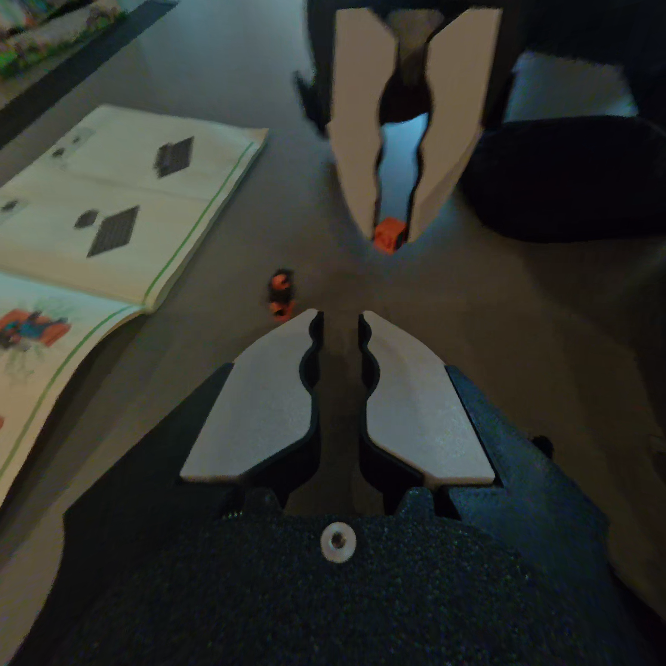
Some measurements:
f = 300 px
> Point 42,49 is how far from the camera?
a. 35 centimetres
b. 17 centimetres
a
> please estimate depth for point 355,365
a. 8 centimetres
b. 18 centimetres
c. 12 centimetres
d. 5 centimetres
b
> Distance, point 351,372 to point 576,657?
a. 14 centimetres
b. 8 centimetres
a
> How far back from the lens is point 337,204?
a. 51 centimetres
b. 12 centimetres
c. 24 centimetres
c
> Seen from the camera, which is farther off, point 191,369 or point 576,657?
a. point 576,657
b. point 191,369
b
